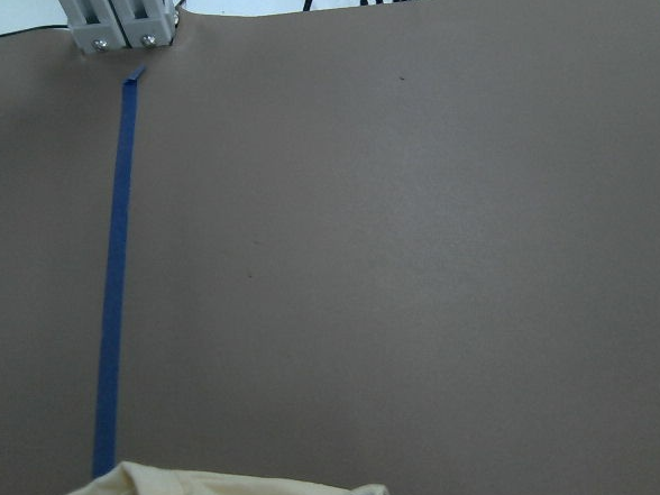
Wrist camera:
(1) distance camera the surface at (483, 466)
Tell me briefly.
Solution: Roughly 23.8 cm.
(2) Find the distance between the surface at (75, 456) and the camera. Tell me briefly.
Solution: Approximately 24.3 cm.
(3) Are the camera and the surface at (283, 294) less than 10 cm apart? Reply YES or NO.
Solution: NO
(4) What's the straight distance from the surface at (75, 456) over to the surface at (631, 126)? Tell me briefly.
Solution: approx 37.1 cm
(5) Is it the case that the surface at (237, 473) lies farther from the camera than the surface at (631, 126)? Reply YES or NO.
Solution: NO
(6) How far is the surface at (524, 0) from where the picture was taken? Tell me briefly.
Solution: Roughly 39.4 cm from the viewpoint.
